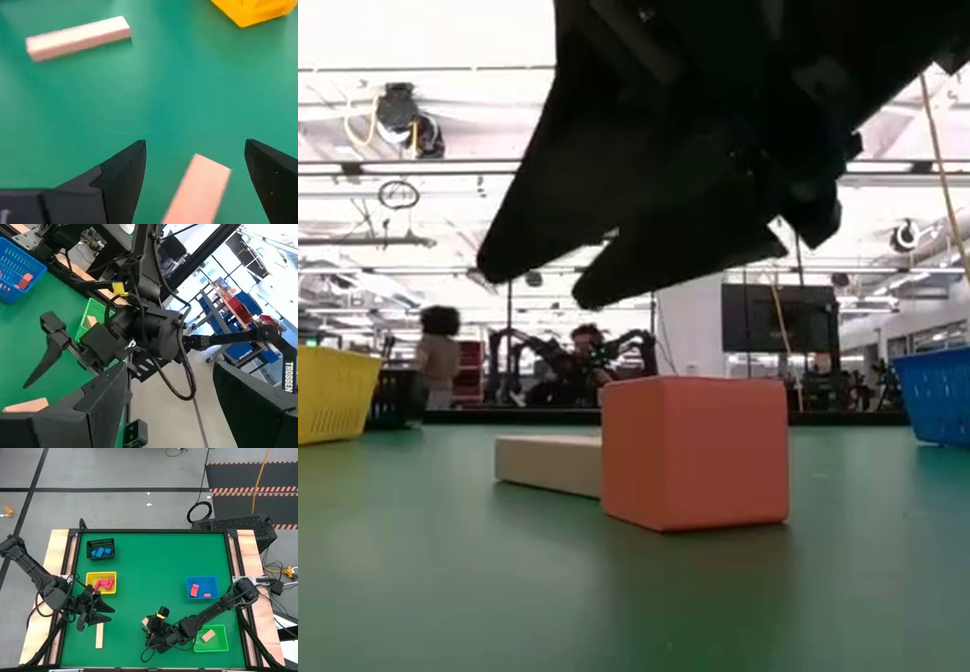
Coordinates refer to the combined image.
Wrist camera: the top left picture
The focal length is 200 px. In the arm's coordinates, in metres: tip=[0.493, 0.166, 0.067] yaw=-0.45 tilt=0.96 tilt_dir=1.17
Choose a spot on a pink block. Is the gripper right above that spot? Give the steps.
Pink block: pixel (197, 190)
Spot straight below the gripper: (194, 182)
Error right in the image: about 0.001 m
Error up in the image: about -0.007 m
Image right, in the arm's axes = (cos(yaw), sin(yaw)) = (cos(-0.45), sin(-0.45)) = (0.900, -0.435)
Image up, in the arm's axes = (-sin(yaw), cos(yaw)) = (0.435, 0.900)
Move = error right * image right + error up * image up = 0.001 * (0.900, -0.435) + (-0.007) * (0.435, 0.900) = (-0.002, -0.007) m
Target = tip + move = (0.493, 0.166) + (-0.002, -0.007) = (0.491, 0.159) m
Distance to move = sqrt((-0.002)^2 + (-0.007)^2) = 0.007 m
Lined up (within 0.02 m)? 0.007 < 0.02, so yes
